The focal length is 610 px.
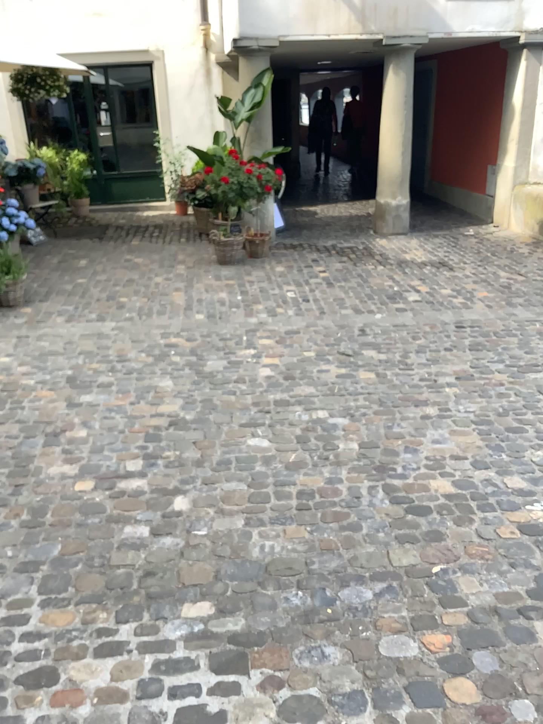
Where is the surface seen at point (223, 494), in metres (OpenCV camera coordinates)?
(-0.20, 0.60, 2.57)

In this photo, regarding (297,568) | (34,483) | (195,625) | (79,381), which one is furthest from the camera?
(79,381)

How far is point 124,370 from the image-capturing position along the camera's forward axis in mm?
3787

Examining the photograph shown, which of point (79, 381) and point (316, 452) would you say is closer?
point (316, 452)

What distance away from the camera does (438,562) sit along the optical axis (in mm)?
2184

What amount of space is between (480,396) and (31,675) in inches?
105

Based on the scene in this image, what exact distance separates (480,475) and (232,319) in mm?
2487

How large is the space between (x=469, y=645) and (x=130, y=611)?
106 cm

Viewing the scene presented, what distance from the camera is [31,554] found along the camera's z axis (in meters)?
2.20

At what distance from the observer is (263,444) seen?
2979 mm

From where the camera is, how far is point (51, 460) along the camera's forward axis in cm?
279

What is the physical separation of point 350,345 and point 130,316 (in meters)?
1.77

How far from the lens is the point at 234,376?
12.2ft

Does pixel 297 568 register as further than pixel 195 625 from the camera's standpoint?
Yes

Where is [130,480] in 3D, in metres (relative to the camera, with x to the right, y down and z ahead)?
(-0.61, 0.55, 2.65)

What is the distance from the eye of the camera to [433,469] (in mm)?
2754

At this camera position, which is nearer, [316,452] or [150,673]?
[150,673]

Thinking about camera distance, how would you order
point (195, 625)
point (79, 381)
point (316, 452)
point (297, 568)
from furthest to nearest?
point (79, 381) → point (316, 452) → point (297, 568) → point (195, 625)

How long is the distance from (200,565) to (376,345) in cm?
244

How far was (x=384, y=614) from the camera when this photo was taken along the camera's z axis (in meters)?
1.95

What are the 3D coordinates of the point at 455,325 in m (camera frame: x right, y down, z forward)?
(1.41, -0.22, 4.64)

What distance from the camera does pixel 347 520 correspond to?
2.41 metres

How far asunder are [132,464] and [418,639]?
147 centimetres
